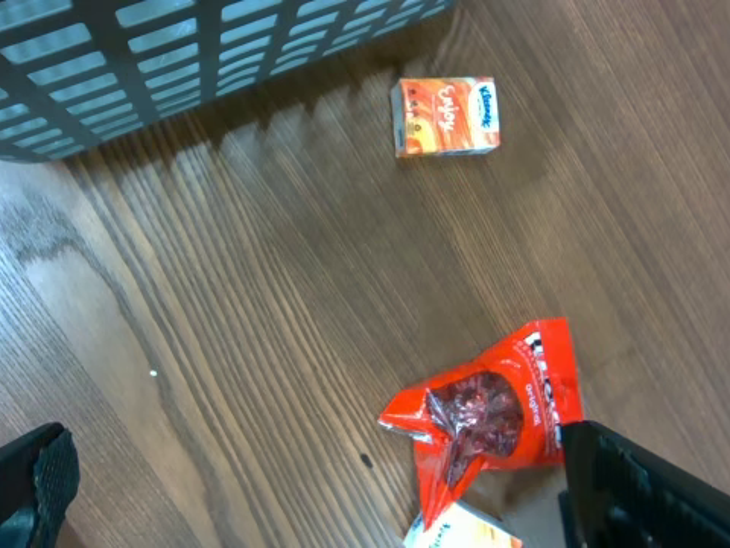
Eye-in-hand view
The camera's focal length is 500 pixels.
Operator: Moving forward 16 inches along where it's aimed, does the hand stay short of the red crinkly snack bag at (482, 417)? (yes/no)
Robot: no
Operator: Tell me how much farther the gripper must advance to line up with the small orange carton at (446, 107). I need it in inches. Answer in a sentence.
Robot: In the gripper's forward direction, the gap from the tips to the small orange carton at (446, 107) measures 11.7 inches.
Operator: Tell me how to nudge the arm so it's aiming right at the small orange carton at (446, 107). I need it in inches. Answer in a sentence.
Robot: Before approaching the small orange carton at (446, 107), the arm must first move 3.5 inches to the right and 1.0 inches up.
